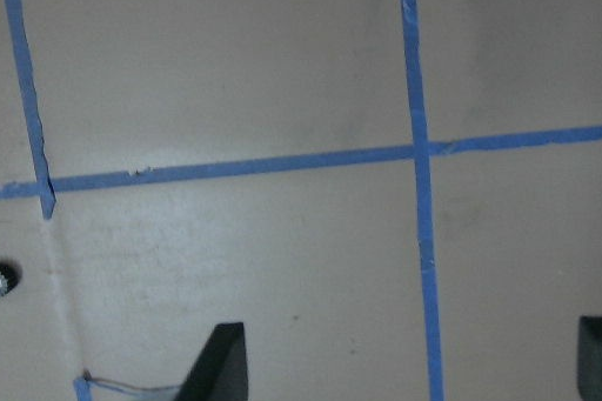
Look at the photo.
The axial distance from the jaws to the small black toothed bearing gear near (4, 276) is 19.7 centimeters.
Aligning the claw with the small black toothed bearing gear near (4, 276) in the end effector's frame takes 25.6 centimeters to the left and 5.9 centimeters down.
